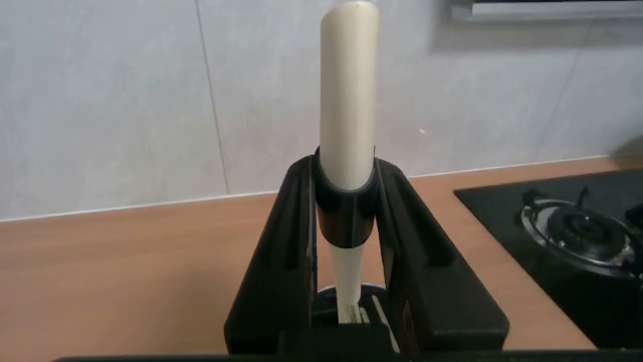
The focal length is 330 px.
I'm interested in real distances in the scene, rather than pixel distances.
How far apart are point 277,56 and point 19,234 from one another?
1.845 ft

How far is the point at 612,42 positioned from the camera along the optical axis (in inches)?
30.02

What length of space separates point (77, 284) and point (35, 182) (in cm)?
26.5

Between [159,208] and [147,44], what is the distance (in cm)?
30.7

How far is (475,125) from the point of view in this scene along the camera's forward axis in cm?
79.9

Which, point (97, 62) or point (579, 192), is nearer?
point (97, 62)

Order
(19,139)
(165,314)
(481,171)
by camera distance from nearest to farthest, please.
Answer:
1. (165,314)
2. (19,139)
3. (481,171)

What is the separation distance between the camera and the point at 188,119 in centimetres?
62.3

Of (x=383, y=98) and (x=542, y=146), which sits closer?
(x=383, y=98)

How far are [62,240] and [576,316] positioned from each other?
0.848 m

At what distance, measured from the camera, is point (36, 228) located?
1.955ft

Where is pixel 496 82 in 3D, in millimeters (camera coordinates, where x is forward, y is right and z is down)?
(743, 409, -235)

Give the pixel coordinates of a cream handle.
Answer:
(349, 91)

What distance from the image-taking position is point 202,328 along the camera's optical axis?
1.493 ft

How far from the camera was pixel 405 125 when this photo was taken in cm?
74.7

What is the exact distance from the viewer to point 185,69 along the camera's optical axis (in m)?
0.572

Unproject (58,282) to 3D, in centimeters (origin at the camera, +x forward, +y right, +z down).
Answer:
(50.4, -40.4, 15.0)

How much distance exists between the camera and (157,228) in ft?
2.013
